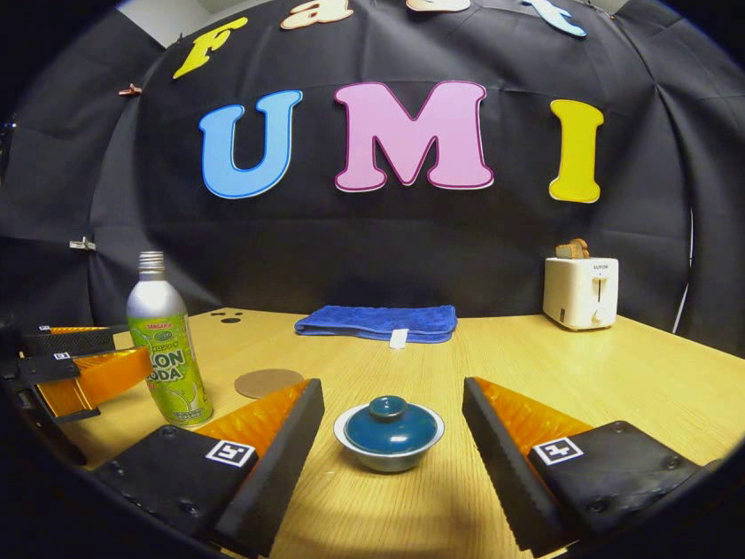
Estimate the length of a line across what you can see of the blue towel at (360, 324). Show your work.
Physical size ≈ 37.1 cm
Endpoints: (295, 324), (455, 324)
Apparent size = 455 - 295 = 160 px
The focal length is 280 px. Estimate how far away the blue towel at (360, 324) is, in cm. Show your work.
Distance from the camera = focal length · physical size / apparent size = 280 · 37.1 / 160 = 64.9 cm
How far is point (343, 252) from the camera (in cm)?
72.8
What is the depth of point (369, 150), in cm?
64.4
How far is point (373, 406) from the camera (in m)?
0.17
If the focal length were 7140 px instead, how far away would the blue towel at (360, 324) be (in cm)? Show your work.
Distance from the camera = focal length · physical size / apparent size = 7140 · 37.1 / 160 = 1655.6 cm
